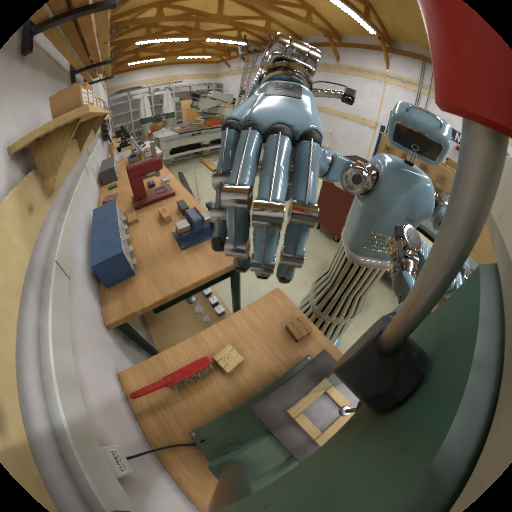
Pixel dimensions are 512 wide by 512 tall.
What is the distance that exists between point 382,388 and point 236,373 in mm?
564

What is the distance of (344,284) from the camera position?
77.9 centimetres

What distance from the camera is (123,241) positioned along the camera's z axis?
774mm

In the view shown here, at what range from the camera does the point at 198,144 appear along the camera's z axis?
4.072 m

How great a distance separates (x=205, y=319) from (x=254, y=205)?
52.85 inches

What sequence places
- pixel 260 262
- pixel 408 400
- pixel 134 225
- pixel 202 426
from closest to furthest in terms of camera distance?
pixel 408 400 → pixel 260 262 → pixel 202 426 → pixel 134 225

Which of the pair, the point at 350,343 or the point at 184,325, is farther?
the point at 350,343

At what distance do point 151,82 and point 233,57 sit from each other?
378.3 centimetres

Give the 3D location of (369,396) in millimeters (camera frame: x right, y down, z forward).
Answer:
(64, 79, 79)

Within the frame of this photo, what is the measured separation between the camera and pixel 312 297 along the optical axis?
3.314 ft

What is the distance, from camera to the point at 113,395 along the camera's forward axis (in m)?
0.368

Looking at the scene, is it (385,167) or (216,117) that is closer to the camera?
(385,167)

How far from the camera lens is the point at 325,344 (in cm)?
61.5

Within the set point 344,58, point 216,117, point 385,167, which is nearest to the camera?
point 385,167

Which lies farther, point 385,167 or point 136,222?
point 136,222

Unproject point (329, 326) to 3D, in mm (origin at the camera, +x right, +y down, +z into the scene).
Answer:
(409, 393, 1006)

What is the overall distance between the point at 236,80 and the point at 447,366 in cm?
986.2

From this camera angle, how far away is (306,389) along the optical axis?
38.0 cm

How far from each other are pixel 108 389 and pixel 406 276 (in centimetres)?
79.1

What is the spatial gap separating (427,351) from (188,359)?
635mm

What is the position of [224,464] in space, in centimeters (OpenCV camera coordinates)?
(-6.7, 44.6, 25.1)

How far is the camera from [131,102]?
5673mm

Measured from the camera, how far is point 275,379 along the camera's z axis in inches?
20.88
